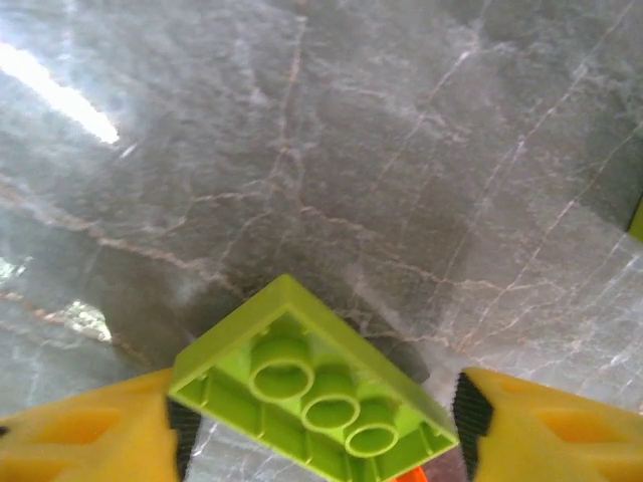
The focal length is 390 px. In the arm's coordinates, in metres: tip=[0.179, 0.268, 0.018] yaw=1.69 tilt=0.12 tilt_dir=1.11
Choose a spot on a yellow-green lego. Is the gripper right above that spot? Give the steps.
Yellow-green lego: pixel (305, 393)
Going straight down, the gripper lands at: (327, 385)
Error right in the picture ≈ -0.005 m
Error up in the picture ≈ 0.008 m, after correcting for the viewing angle (in raw pixels, the point is below the landing spot)
Picture right, in the arm's axes = (cos(yaw), sin(yaw)) = (cos(1.69), sin(1.69)) = (-0.119, 0.993)
Picture up, in the arm's axes = (-sin(yaw), cos(yaw)) = (-0.993, -0.119)
Move = error right * picture right + error up * picture up = -0.005 * (-0.119, 0.993) + 0.008 * (-0.993, -0.119) = (-0.007, -0.006) m
New position = tip + move = (0.179, 0.268) + (-0.007, -0.006) = (0.172, 0.262) m
Distance to move = sqrt((-0.007)^2 + (-0.006)^2) = 0.009 m
Lined up (within 0.02 m)? 0.009 < 0.02, so yes
